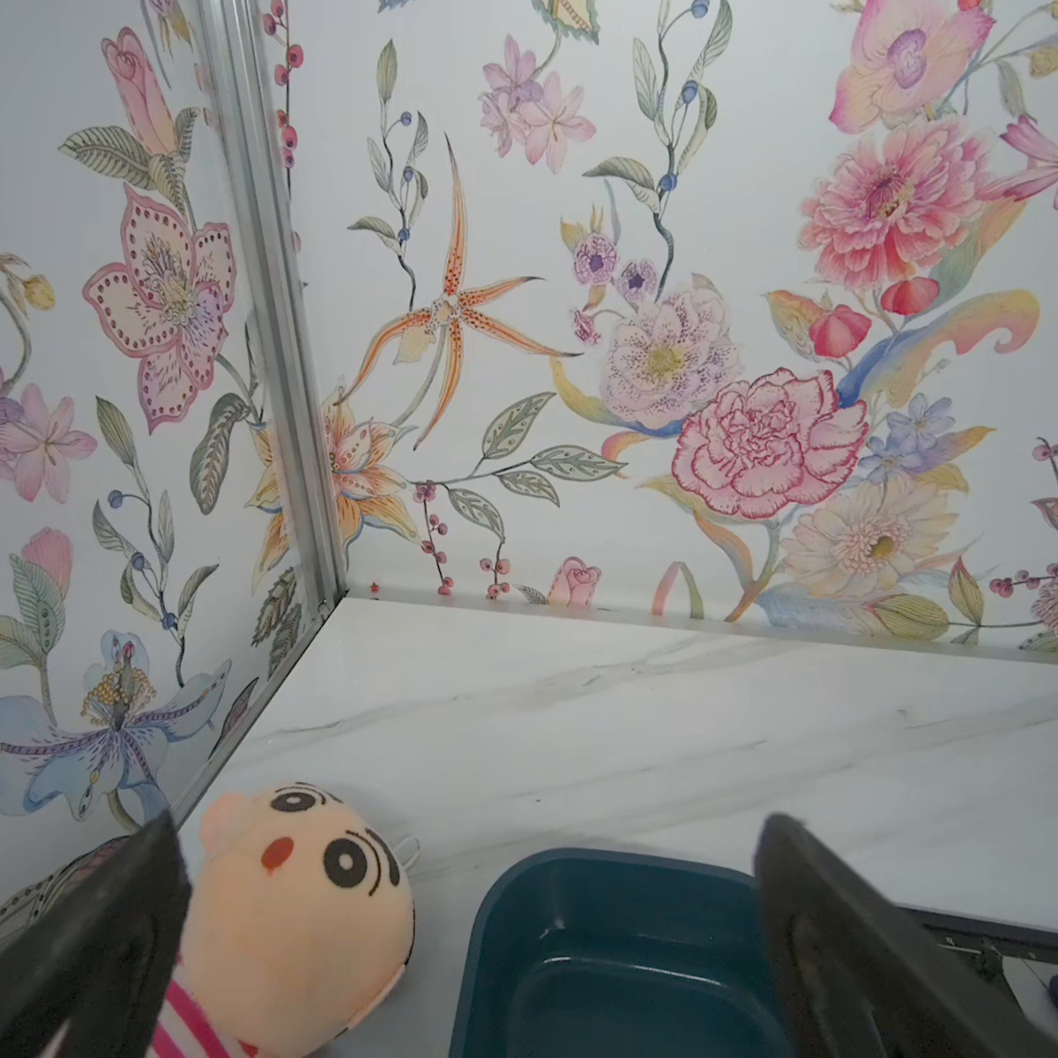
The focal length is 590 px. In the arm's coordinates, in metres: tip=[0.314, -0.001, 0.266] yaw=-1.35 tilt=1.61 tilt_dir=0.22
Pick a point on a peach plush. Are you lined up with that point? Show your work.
Peach plush: at (300, 923)
Where the gripper would land if lowered vertically: below the picture
Offset right in the picture ~ -0.082 m
Offset up in the picture ~ 0.106 m
Picture right, in the arm's axes = (cos(yaw), sin(yaw)) = (cos(-1.35), sin(-1.35)) = (0.219, -0.976)
Picture up, in the arm's axes = (-sin(yaw), cos(yaw)) = (0.976, 0.219)
Move = offset right * picture right + offset up * picture up = -0.082 * (0.219, -0.976) + 0.106 * (0.976, 0.219) = (0.085, 0.103) m
New position = tip + move = (0.314, -0.001) + (0.085, 0.103) = (0.399, 0.102) m
Length of the move = sqrt(0.085**2 + 0.103**2) = 0.134 m
Lined up (within 0.02 m)? 0.134 >= 0.02, so no
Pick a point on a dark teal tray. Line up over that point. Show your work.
Dark teal tray: at (617, 960)
Where the gripper would land if lowered vertically: below the picture
Offset right in the picture ~ 0.070 m
Offset up in the picture ~ 0.128 m
Picture right, in the arm's axes = (cos(yaw), sin(yaw)) = (cos(-1.35), sin(-1.35)) = (0.219, -0.976)
Picture up, in the arm's axes = (-sin(yaw), cos(yaw)) = (0.976, 0.219)
Move = offset right * picture right + offset up * picture up = 0.070 * (0.219, -0.976) + 0.128 * (0.976, 0.219) = (0.140, -0.040) m
New position = tip + move = (0.314, -0.001) + (0.140, -0.040) = (0.454, -0.041) m
Length of the move = sqrt(0.140**2 + (-0.040)**2) = 0.146 m
Lined up already (within 0.02 m)? 0.146 >= 0.02, so no
